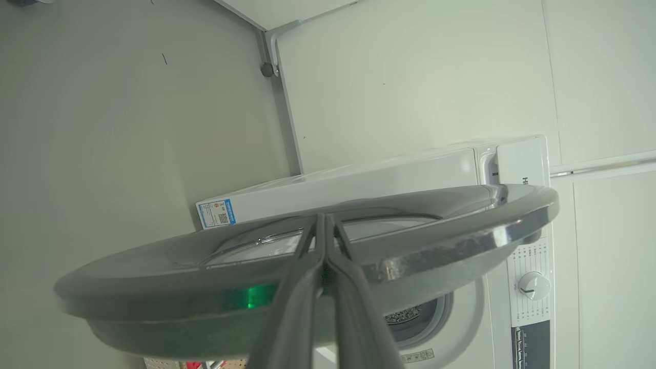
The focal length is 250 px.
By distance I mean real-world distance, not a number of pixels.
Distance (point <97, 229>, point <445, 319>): 71cm.
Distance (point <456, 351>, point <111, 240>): 76cm.
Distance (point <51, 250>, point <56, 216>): 6cm.
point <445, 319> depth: 53cm.
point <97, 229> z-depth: 45cm.
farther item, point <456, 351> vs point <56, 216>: Point <456, 351>.
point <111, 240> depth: 47cm.
